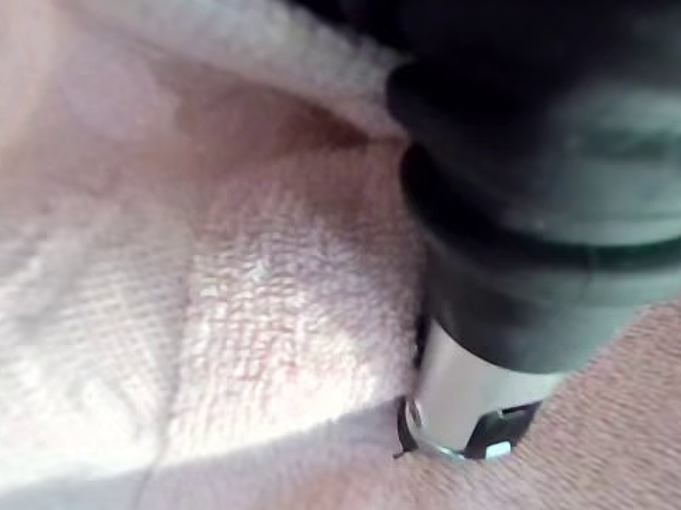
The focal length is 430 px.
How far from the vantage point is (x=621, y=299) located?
66 mm

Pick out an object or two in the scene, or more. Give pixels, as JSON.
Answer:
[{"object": "towel", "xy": [123, 319]}]

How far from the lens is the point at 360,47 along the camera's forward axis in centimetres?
9.2

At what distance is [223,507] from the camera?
0.335 ft

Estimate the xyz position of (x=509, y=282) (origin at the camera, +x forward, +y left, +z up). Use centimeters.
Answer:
(7.3, -3.0, -0.5)

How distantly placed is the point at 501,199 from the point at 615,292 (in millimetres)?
23

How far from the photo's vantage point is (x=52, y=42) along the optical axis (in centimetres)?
12.0

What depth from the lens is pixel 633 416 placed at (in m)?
0.076

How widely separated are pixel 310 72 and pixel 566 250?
70 millimetres

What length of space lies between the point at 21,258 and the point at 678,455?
0.147 m

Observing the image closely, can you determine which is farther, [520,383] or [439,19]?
[520,383]

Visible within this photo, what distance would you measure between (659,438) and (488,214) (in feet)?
0.148

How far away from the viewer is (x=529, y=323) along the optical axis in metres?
0.077

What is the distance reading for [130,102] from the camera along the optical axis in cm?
12.3

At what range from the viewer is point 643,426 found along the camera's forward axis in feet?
0.215

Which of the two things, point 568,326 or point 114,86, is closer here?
point 568,326

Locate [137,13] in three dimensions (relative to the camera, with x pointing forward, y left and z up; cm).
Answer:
(10.6, 4.9, 5.8)

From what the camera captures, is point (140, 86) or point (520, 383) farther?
point (140, 86)
